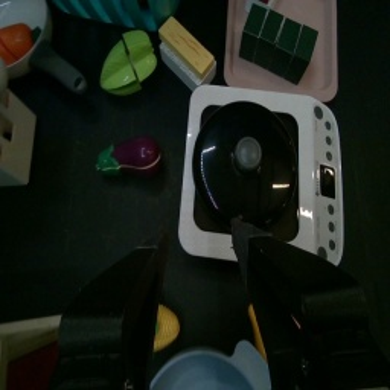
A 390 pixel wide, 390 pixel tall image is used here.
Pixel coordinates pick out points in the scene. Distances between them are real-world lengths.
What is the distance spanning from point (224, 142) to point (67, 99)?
0.710 feet

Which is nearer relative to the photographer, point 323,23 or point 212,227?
point 212,227

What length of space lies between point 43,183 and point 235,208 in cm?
23.6

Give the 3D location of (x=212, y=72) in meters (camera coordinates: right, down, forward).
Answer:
(0.021, -0.115, 0.295)

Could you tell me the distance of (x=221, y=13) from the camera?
0.327 meters

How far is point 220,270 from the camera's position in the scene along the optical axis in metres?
0.269

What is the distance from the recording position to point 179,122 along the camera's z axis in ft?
0.984

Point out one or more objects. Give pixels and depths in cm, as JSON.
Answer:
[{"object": "pink tray", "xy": [317, 76], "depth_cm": 30.6}, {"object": "white scale", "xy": [311, 159], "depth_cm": 25.3}]

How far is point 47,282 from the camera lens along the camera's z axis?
0.895 feet

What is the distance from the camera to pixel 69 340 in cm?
6.9

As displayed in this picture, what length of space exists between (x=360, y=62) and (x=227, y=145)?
0.712 ft

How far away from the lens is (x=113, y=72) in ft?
0.910

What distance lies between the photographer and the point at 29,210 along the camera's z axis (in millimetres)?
287

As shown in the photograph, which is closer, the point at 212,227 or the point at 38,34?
the point at 212,227

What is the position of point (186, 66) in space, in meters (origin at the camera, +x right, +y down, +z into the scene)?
(-0.011, -0.119, 0.290)

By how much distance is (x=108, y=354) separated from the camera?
0.069 meters

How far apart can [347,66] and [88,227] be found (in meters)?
0.361
